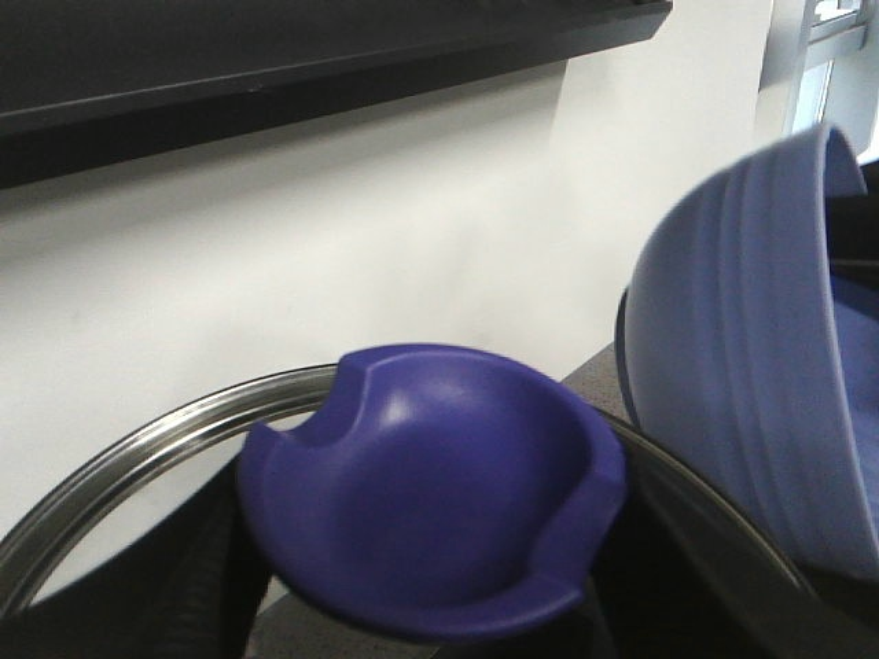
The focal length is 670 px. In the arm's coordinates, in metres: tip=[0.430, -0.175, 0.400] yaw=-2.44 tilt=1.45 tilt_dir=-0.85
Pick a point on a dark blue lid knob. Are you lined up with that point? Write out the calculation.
Dark blue lid knob: at (433, 486)
Where the gripper would land if lowered vertically: (438, 494)
Gap right in the picture: about 0.001 m
Gap up in the picture: about -0.007 m
Picture right, in the arm's axes = (cos(yaw), sin(yaw)) = (cos(-2.44), sin(-2.44)) = (-0.764, -0.645)
Picture up, in the arm's axes = (-sin(yaw), cos(yaw)) = (0.645, -0.764)
Move = gap right * picture right + gap up * picture up = 0.001 * (-0.764, -0.645) + (-0.007) * (0.645, -0.764) = (-0.005, 0.005) m
Target = tip + move = (0.430, -0.175) + (-0.005, 0.005) = (0.425, -0.170) m
Distance to move = sqrt((-0.005)^2 + 0.005^2) = 0.007 m
Lined up (within 0.02 m)? 0.007 < 0.02, so yes
